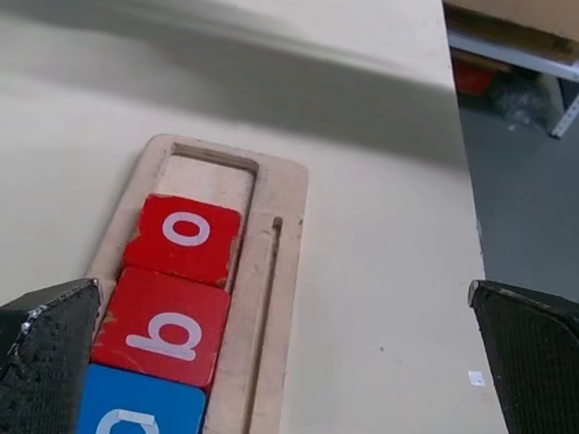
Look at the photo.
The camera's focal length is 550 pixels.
Is distance camera to the spot at (525, 329) smaller than 4 centimetres?
nope

depth from camera for the spot at (150, 31)
26.7 centimetres

Say which is more distant from the camera: the spot at (135, 343) or the spot at (157, 131).
the spot at (157, 131)

distance from the spot at (150, 31) to the spot at (270, 259)?
15.6 centimetres

Give the depth of the spot at (110, 175) relative to the camera.
19.0 centimetres

